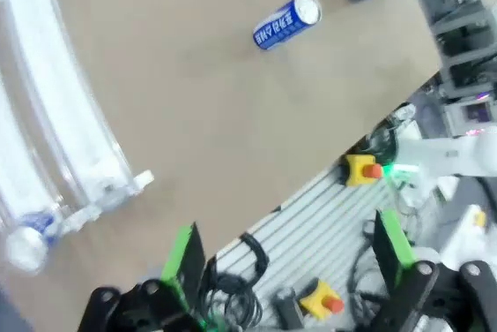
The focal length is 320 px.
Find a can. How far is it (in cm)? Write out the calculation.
Position in the image: (288, 21)
Edges: (277, 8), (294, 34)
Apparent size = sqrt((294 - 277)**2 + (34 - 8)**2) = 31 px
True size ~ 4.9 cm
Distance = focal length * true size / apparent size = 320 * 4.9 / 31 = 50.6 cm
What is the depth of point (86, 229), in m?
0.379
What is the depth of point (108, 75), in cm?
41.9
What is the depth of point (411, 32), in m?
0.833
